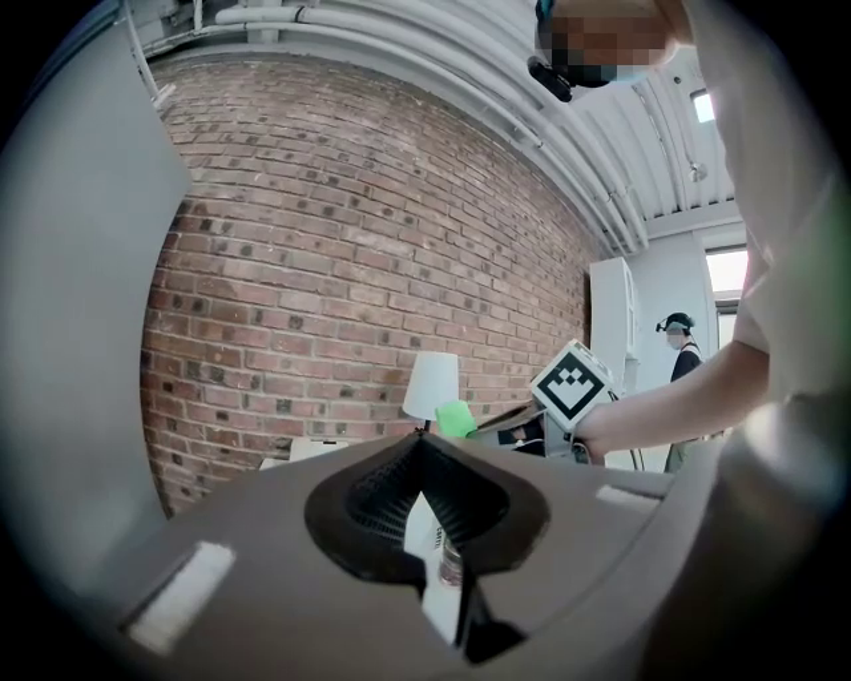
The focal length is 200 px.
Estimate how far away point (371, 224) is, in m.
0.584
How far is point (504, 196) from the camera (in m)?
0.893
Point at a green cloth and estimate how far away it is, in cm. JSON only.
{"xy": [456, 422], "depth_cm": 30.0}
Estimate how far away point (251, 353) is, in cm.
43.8
